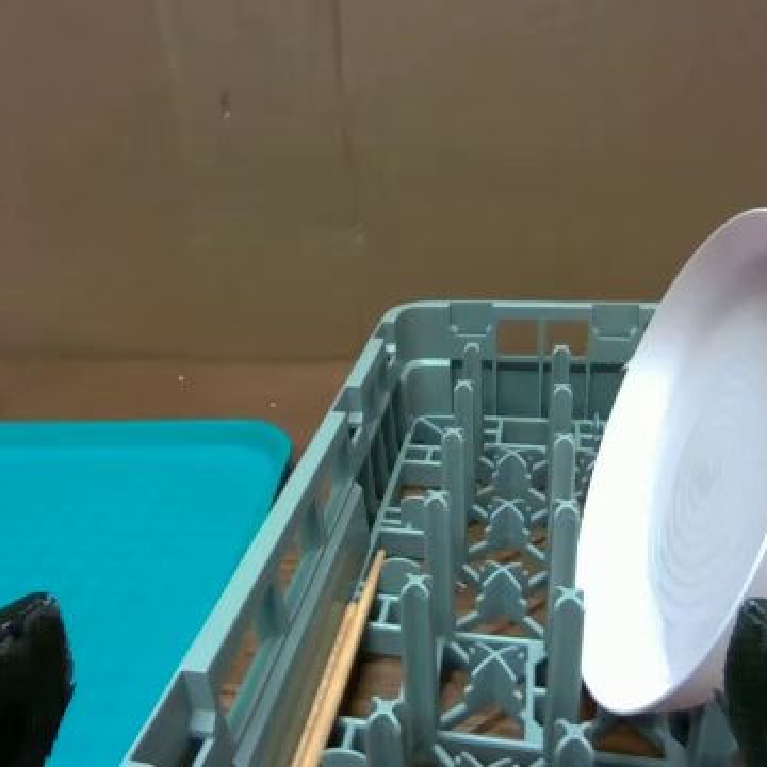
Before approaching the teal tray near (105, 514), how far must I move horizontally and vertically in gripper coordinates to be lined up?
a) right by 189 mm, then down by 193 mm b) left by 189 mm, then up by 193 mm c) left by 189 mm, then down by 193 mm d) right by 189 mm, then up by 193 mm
c
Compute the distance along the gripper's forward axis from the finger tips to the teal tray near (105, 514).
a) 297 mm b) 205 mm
a
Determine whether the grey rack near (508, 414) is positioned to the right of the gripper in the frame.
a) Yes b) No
a
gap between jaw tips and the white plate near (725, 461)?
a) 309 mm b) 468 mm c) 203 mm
c
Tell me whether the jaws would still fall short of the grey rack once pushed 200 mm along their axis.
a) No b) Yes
b
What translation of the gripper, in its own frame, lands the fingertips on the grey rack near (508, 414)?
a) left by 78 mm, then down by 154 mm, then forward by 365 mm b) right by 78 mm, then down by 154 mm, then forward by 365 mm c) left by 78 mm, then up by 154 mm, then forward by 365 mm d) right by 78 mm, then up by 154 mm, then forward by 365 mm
b
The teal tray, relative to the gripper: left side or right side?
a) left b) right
a
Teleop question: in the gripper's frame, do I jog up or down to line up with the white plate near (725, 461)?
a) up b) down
b
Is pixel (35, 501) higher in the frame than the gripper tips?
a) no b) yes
b
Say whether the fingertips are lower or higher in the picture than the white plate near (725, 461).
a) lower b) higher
a
